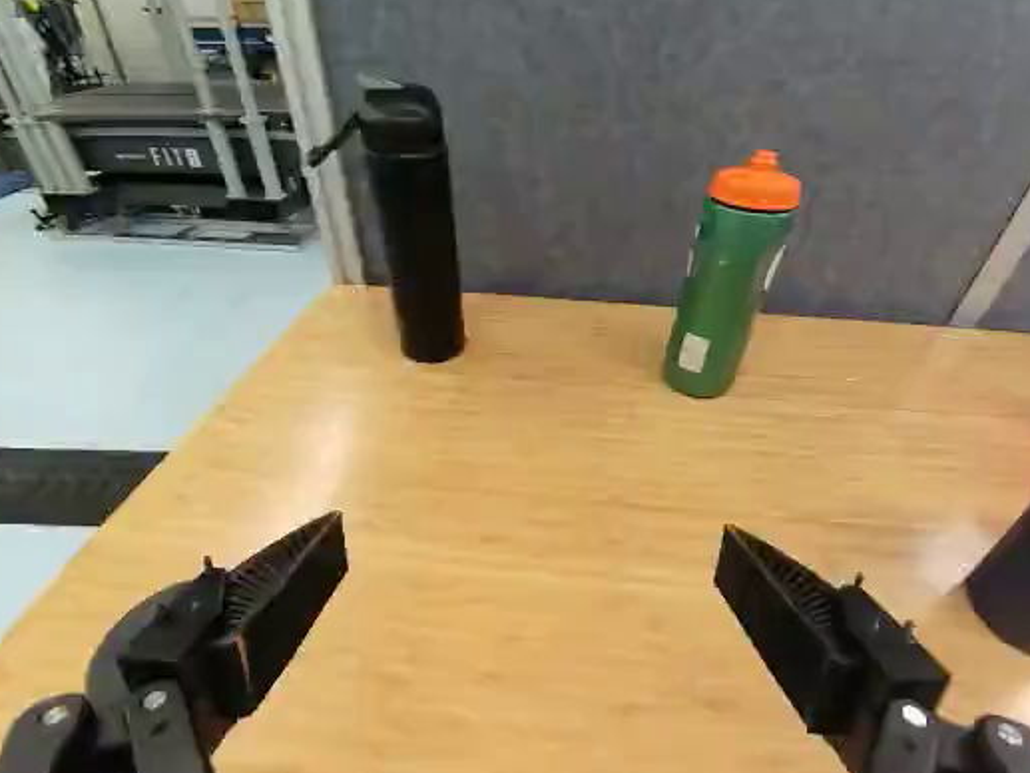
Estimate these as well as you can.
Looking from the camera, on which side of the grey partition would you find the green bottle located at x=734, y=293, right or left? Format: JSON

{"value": "right"}

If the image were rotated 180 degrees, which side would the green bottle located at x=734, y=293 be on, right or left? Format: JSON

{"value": "left"}

